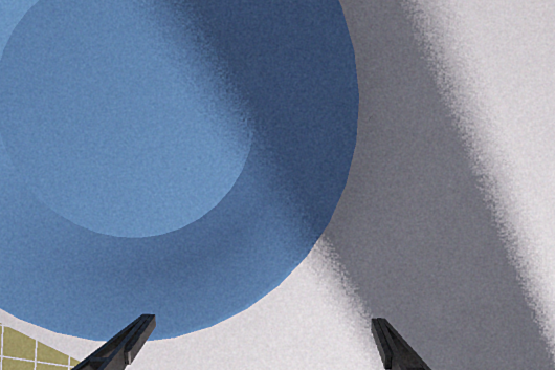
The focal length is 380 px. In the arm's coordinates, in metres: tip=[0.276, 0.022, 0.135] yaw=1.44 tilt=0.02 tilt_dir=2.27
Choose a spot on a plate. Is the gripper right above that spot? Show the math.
Plate: at (141, 122)
Going straight down, the gripper lands at: (273, 244)
Gap right in the picture ~ -0.071 m
Gap up in the picture ~ 0.062 m
Picture right, in the arm's axes = (cos(yaw), sin(yaw)) = (cos(1.44), sin(1.44)) = (0.130, 0.991)
Picture up, in the arm's axes = (-sin(yaw), cos(yaw)) = (-0.991, 0.130)
Move = gap right * picture right + gap up * picture up = -0.071 * (0.130, 0.991) + 0.062 * (-0.991, 0.130) = (-0.071, -0.062) m
Goal = tip + move = (0.276, 0.022) + (-0.071, -0.062) = (0.205, -0.040) m
Distance to move = sqrt((-0.071)**2 + (-0.062)**2) = 0.094 m
Lined up (within 0.02 m)? 0.094 >= 0.02, so no
